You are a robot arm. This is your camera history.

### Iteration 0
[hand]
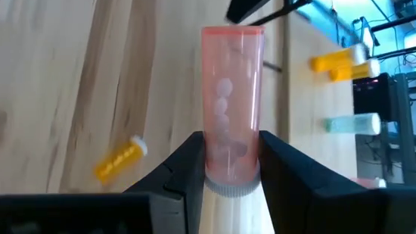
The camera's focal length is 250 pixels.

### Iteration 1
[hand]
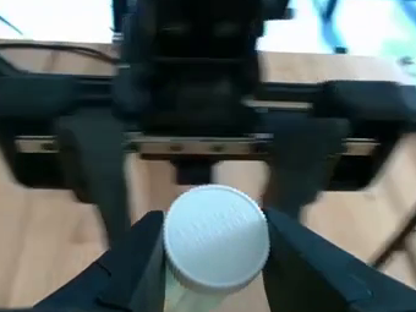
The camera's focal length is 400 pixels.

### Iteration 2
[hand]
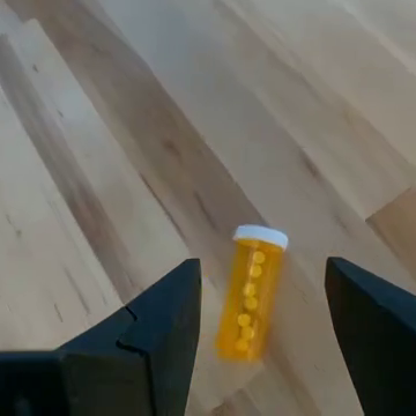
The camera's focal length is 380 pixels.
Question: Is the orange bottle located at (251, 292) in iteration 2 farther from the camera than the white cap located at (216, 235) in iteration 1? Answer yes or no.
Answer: yes

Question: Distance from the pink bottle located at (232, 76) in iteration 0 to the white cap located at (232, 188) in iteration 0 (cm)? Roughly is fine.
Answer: 4 cm

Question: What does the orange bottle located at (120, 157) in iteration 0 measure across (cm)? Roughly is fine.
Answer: 3 cm

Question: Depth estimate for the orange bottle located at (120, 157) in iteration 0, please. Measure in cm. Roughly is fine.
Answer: 30 cm

